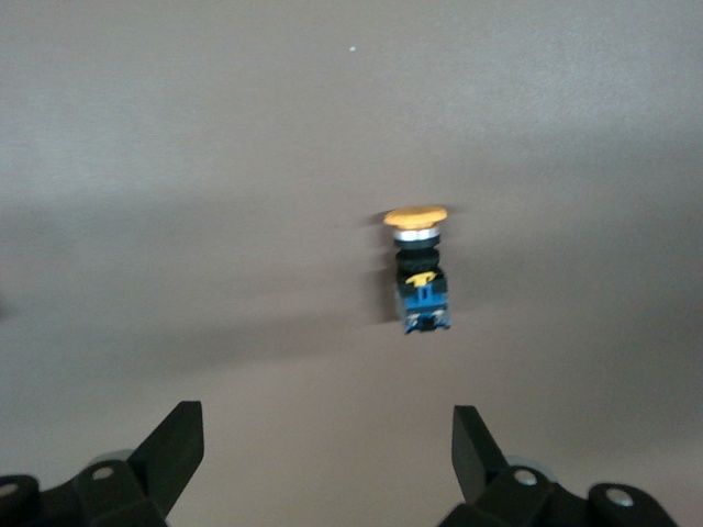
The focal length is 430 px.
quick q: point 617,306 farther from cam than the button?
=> Yes.
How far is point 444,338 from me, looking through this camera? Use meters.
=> 0.310
